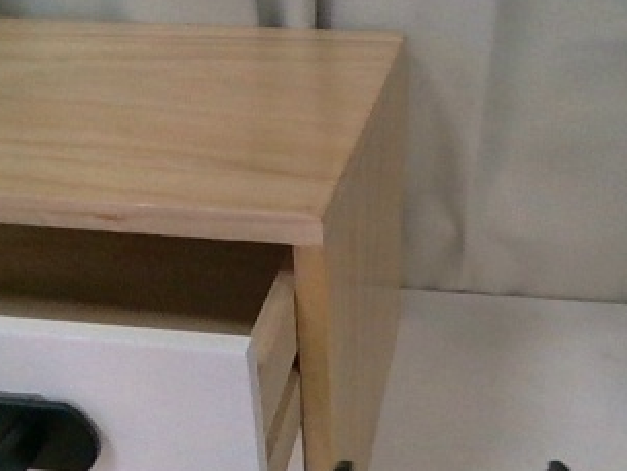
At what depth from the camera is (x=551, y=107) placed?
0.551m

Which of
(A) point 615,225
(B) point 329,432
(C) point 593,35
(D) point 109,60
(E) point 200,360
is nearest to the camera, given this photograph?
(E) point 200,360

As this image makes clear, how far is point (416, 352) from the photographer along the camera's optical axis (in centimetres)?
57.3

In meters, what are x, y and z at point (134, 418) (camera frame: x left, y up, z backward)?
(0.057, -0.058, -0.261)

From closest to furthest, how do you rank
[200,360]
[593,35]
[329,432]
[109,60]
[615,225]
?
[200,360] < [329,432] < [109,60] < [593,35] < [615,225]

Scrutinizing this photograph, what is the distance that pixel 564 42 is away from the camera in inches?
20.85

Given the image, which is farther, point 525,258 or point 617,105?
point 525,258

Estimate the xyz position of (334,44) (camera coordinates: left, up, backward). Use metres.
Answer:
(-0.013, 0.115, -0.506)

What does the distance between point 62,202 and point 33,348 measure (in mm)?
69

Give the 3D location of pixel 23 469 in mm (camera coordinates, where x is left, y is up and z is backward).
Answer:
(91, -74, -258)

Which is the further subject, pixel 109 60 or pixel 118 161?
pixel 109 60

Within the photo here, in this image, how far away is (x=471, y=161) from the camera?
578 millimetres

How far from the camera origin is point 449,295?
63.8 cm

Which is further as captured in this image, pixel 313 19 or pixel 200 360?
pixel 313 19

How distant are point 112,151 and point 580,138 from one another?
33.9cm

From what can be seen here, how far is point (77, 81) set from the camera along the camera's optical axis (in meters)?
0.444

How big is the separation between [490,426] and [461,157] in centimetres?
19.1

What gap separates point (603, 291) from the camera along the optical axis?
2.016 feet

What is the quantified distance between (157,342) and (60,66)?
0.884 feet

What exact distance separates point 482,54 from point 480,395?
0.224 metres

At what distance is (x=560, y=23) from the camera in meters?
0.525

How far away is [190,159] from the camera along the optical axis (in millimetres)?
339

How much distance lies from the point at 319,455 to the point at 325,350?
5.5cm
